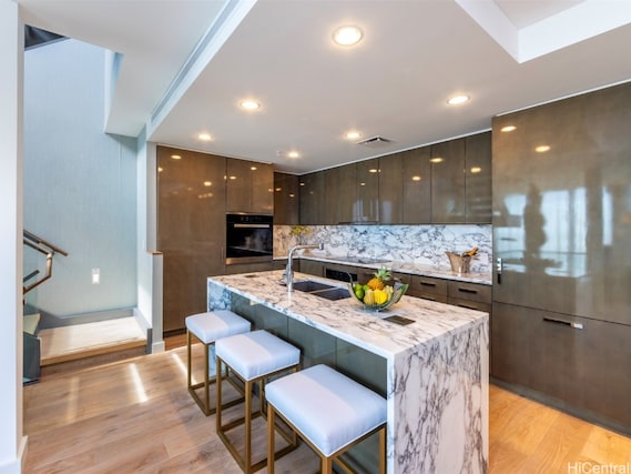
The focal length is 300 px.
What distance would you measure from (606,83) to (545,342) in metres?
1.82

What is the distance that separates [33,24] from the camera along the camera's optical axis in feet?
5.31

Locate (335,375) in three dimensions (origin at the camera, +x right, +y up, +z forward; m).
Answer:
(0.09, -0.67, 1.44)

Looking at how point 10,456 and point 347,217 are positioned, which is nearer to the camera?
point 10,456

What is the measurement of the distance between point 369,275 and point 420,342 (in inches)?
97.4

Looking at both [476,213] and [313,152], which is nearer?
[476,213]

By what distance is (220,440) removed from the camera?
6.08 ft

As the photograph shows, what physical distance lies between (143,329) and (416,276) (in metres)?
3.05

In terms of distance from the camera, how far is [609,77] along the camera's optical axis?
1927 mm

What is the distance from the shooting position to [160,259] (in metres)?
3.07

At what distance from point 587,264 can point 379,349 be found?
6.22 ft

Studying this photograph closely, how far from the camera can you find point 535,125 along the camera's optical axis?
2.33 metres

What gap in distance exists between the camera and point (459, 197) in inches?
122

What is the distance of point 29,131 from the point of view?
10.1 feet

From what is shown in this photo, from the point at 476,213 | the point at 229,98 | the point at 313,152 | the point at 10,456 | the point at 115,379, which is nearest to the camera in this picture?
the point at 10,456

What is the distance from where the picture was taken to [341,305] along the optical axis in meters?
1.74

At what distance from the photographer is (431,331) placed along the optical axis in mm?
1344

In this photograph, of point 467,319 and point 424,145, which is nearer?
point 467,319

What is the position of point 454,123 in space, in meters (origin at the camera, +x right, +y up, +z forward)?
(1.25, 1.03, 2.74)

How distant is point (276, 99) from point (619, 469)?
3.09 metres

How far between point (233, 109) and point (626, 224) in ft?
9.29

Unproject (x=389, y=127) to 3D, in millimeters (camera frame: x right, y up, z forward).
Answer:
(691, 1030, 2814)

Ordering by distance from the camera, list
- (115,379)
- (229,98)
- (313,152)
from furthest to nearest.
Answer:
(313,152), (115,379), (229,98)
